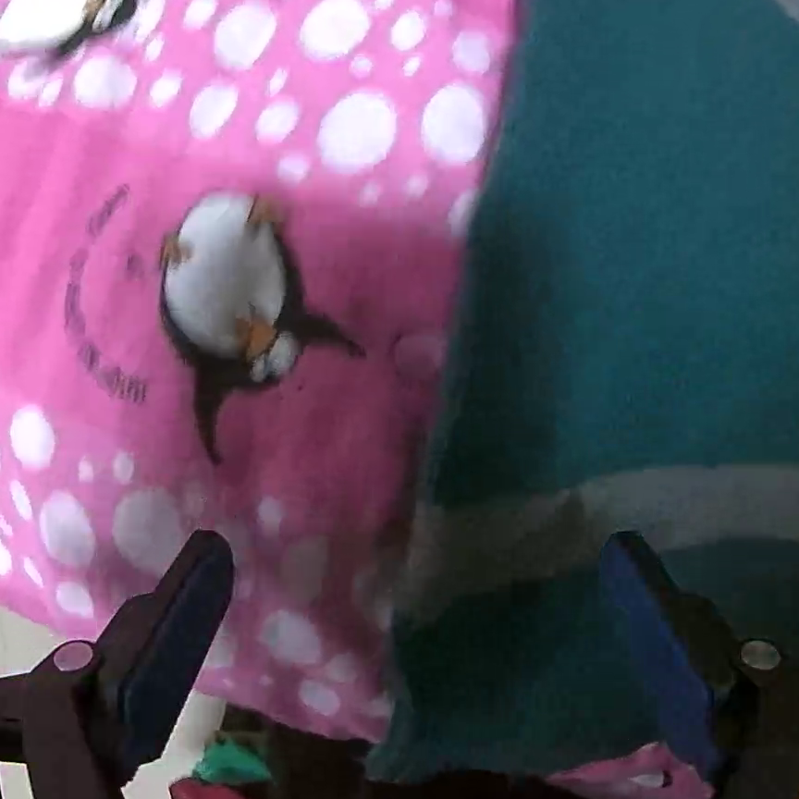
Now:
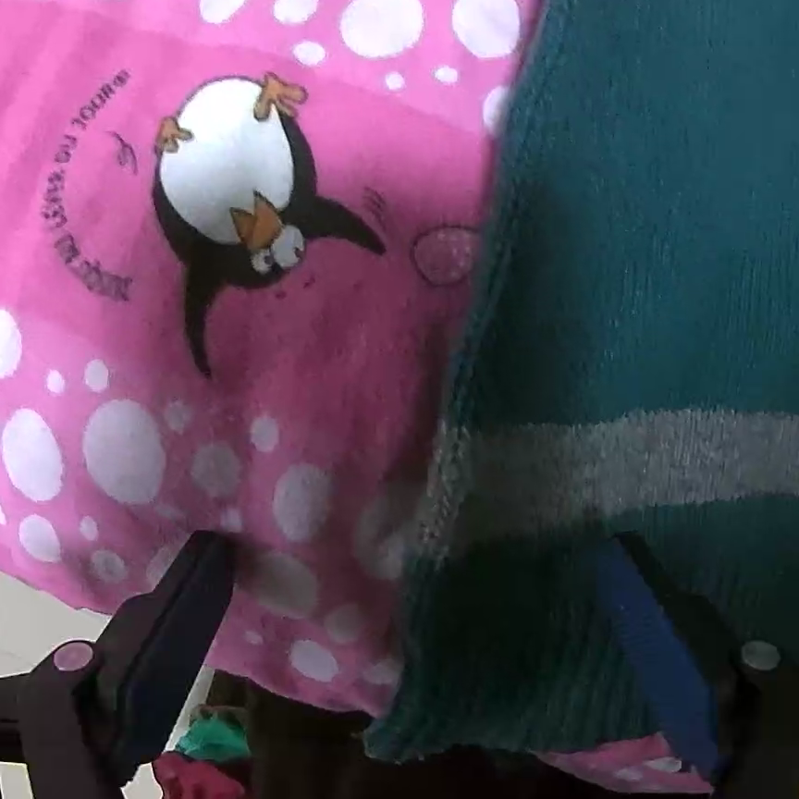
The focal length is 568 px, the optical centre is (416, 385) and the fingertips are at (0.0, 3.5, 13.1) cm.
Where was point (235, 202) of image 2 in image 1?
[234, 313]
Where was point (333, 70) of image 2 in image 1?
[315, 183]
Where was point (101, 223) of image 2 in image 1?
[116, 332]
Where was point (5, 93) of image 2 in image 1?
[17, 205]
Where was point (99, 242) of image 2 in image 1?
[116, 350]
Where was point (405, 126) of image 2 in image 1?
[381, 235]
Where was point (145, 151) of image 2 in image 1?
[151, 265]
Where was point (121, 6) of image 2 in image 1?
[117, 118]
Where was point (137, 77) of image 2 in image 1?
[137, 192]
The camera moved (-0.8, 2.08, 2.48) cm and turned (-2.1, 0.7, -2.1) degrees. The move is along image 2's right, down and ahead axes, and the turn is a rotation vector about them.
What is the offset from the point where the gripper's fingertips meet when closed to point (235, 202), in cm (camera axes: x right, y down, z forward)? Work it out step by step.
In image 1: (234, 313)
Lens distortion: too large to triangulate
Depth: about 15.1 cm
Right of the camera: about -5.2 cm
Down from the camera: about -5.2 cm
From the fingertips = (right, down, depth) - fingertips = (-5.2, -5.2, 15.1) - (0.0, 3.5, 13.1) = (-5.2, -8.7, 2.0) cm
Between the fingers? no
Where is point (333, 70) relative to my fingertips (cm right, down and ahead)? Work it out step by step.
In image 1: (315, 183)
Lens distortion: too large to triangulate
Depth: about 15.3 cm
Right of the camera: about -2.5 cm
Down from the camera: about -9.6 cm
From the fingertips = (right, down, depth) - fingertips = (-2.5, -9.6, 15.3) - (0.0, 3.5, 13.1) = (-2.5, -13.1, 2.2) cm
Between the fingers? no
